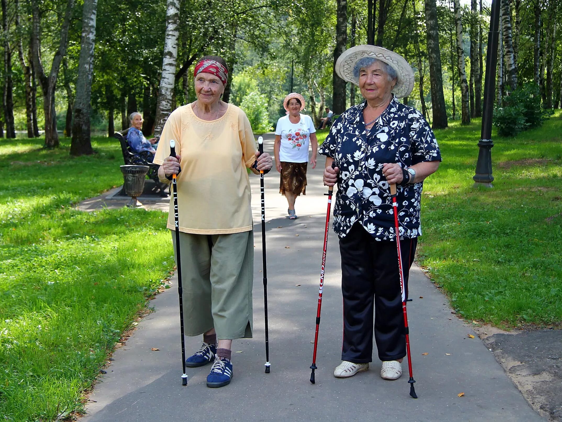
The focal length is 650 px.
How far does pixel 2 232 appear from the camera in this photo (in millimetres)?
9770

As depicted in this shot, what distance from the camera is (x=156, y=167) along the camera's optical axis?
42.3 ft

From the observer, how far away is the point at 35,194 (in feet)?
45.2

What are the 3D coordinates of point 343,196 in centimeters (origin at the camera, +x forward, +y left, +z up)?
(435, -41, 9)

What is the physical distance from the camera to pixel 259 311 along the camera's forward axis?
6.10m

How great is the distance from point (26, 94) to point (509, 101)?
29.0m

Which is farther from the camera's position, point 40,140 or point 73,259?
point 40,140

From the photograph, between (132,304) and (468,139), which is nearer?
(132,304)

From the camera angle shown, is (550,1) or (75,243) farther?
(550,1)

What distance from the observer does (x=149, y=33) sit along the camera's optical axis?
1070 inches

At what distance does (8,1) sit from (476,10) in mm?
28855

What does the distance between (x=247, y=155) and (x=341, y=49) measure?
2622 cm

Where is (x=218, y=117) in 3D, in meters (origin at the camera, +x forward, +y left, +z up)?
(4.46, 0.42, 0.64)

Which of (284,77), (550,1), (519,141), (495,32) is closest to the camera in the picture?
(495,32)

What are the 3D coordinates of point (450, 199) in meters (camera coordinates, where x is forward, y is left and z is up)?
(11.77, -3.05, 0.21)

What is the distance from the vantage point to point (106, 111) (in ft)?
141

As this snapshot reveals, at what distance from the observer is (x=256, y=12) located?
28350 millimetres

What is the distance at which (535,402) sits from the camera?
13.0 feet

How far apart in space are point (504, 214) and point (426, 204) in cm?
182

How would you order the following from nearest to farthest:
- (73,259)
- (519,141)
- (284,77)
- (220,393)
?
1. (220,393)
2. (73,259)
3. (519,141)
4. (284,77)

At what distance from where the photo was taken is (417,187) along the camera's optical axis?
14.2ft

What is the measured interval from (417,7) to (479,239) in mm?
45895

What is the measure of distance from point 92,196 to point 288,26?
21.3 metres
